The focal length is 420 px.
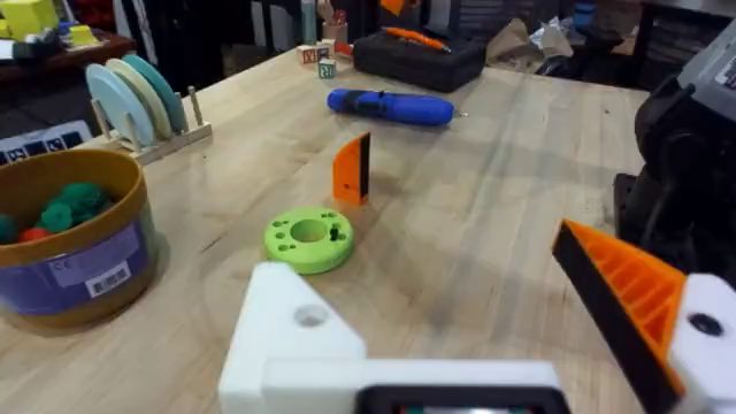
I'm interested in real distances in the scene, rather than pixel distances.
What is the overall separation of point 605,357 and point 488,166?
299mm

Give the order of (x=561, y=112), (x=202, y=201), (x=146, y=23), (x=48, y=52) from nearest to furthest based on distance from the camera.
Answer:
1. (x=202, y=201)
2. (x=561, y=112)
3. (x=48, y=52)
4. (x=146, y=23)

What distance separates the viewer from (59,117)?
137.9 cm

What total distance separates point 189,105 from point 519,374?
737mm

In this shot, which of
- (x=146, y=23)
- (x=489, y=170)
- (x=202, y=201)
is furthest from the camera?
(x=146, y=23)

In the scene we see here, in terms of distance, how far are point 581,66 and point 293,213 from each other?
164.4 centimetres

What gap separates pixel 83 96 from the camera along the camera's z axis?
1.41 metres

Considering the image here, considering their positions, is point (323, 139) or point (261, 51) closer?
point (323, 139)

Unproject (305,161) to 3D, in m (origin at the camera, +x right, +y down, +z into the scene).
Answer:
(-0.081, -0.068, 0.572)

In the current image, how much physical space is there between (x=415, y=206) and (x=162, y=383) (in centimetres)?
30.7

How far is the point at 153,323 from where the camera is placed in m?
0.35

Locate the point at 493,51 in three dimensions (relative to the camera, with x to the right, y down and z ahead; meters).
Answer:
(0.478, -0.593, 1.553)

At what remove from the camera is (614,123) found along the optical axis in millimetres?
690

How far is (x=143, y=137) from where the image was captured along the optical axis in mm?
557

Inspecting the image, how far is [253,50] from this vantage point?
2.56 meters

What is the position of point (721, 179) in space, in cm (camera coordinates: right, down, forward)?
(29.5, -2.6, 34.7)

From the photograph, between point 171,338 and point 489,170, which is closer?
point 171,338

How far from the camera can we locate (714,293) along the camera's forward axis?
0.492ft

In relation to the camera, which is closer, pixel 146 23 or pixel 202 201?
pixel 202 201

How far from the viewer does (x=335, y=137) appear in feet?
2.08

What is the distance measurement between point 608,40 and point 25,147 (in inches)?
81.55

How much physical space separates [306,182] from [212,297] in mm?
202

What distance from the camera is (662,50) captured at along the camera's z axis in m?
1.49
